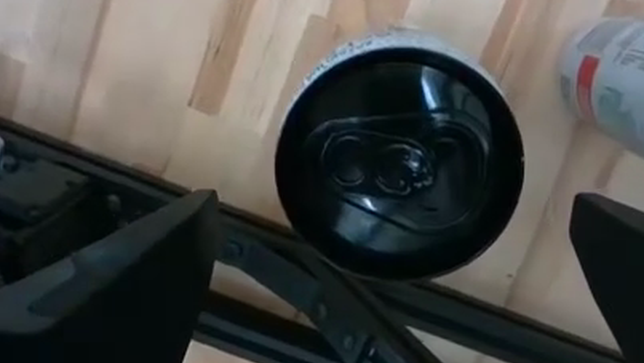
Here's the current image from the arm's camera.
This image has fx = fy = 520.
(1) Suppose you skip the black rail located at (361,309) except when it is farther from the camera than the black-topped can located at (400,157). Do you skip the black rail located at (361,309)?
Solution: no
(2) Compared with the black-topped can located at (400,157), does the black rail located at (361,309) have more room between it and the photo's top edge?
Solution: yes
